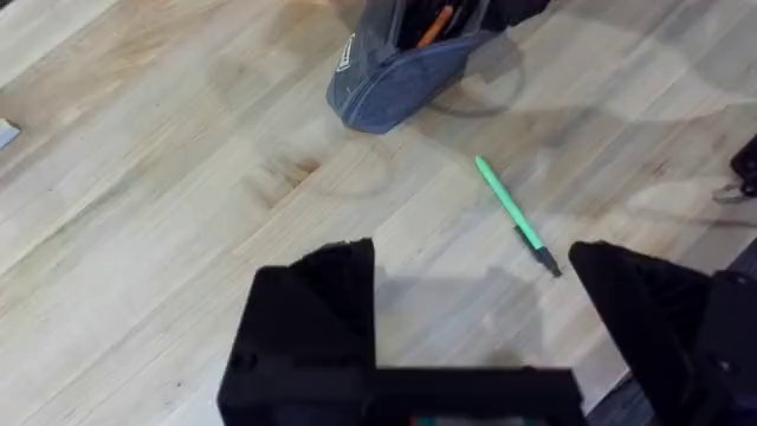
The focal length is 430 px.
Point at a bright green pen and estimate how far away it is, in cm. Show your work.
Location: (524, 228)
Edges: (475, 157), (557, 276)
Span in the image = sqrt((557 - 475)^2 + (276 - 157)^2) = 145 px
Physical span ≈ 14.6 cm
Distance from the camera = focal length * physical span / span in the image = 430 * 14.6 / 145 = 43.3 cm
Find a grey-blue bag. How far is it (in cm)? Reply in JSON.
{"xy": [390, 77], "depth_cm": 40.2}
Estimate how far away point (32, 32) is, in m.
0.50
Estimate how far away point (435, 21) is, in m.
0.44
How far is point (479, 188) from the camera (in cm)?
45.3
